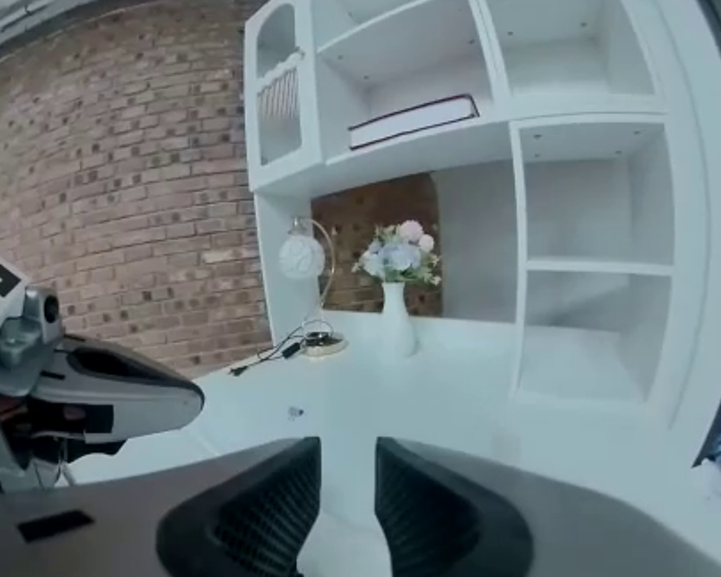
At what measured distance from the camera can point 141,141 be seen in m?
0.826

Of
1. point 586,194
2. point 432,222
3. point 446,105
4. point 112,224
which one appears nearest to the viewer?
point 446,105

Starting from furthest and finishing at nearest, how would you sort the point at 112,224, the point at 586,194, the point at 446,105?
1. the point at 112,224
2. the point at 586,194
3. the point at 446,105

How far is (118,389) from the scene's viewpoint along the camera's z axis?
0.370ft

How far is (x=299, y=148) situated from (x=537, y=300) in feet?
2.627

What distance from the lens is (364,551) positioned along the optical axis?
0.238 metres

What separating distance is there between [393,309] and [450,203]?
2.445ft

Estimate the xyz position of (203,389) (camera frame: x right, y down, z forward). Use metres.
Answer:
(-0.387, 0.244, 0.573)

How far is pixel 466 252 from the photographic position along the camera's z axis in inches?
45.04

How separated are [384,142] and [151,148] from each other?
95.7cm

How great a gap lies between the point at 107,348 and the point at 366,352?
653 millimetres

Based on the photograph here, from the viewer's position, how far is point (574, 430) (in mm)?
326

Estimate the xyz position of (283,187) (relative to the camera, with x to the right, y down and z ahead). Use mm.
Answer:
(-229, -307, 772)

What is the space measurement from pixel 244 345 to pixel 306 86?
94.6 centimetres

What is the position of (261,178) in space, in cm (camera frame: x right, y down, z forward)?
(-28.3, -32.3, 73.3)

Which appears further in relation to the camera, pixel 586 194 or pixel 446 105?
pixel 586 194

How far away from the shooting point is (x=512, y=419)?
385 mm

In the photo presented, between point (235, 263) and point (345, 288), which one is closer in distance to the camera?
point (235, 263)

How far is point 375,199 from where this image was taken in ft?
3.812

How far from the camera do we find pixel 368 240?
1.173m

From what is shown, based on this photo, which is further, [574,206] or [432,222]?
[432,222]

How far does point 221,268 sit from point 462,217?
3.390 feet

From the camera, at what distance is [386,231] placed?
68.8cm
